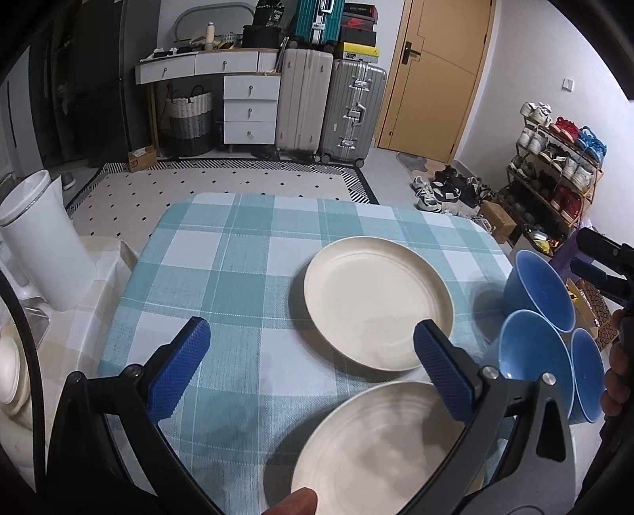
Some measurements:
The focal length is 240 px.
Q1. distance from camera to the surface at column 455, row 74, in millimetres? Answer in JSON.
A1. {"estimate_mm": 1678}

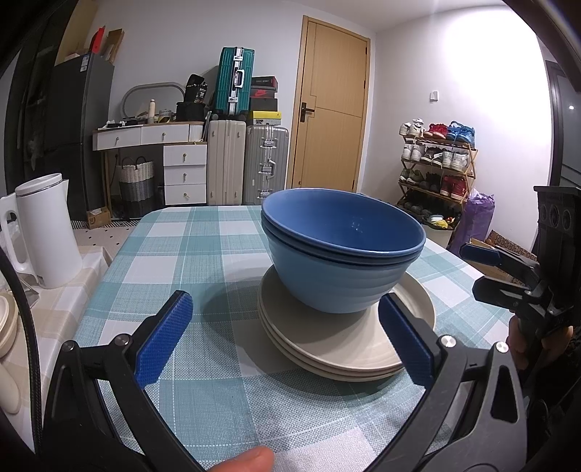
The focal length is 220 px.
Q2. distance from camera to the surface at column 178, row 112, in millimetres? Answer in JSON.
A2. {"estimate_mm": 1680}

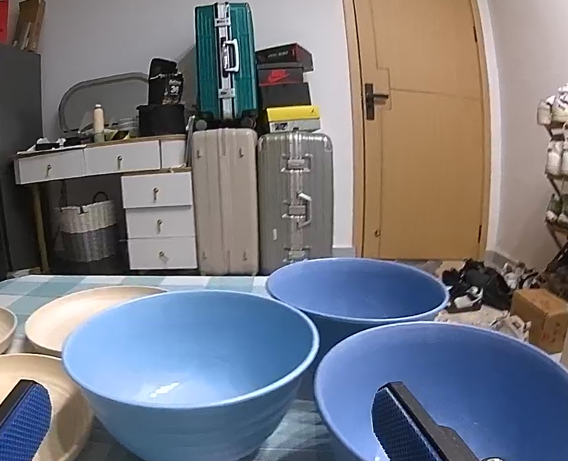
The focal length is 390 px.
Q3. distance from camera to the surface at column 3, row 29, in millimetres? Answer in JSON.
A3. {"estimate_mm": 1969}

